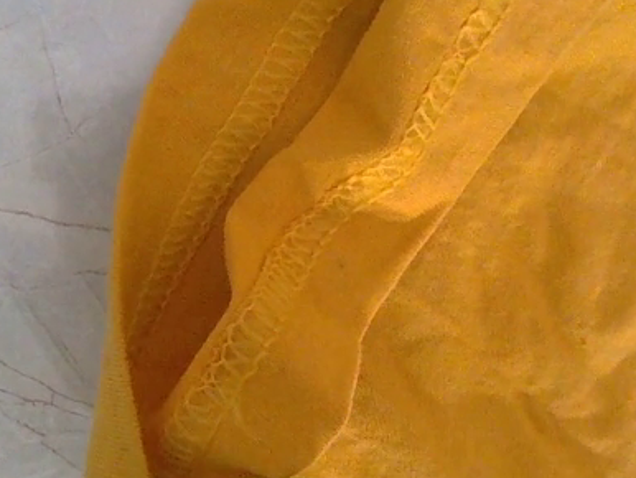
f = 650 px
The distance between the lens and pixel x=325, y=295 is 4.0 inches.
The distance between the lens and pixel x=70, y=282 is 4.3 inches.
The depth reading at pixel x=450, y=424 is 5.0 inches.
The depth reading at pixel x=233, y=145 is 4.3 inches.
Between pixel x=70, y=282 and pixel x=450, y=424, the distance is 3.0 inches.
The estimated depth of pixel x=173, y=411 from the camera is 3.7 inches.
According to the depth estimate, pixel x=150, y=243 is 4.2 inches from the camera.
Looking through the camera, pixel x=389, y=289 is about 4.4 inches away.
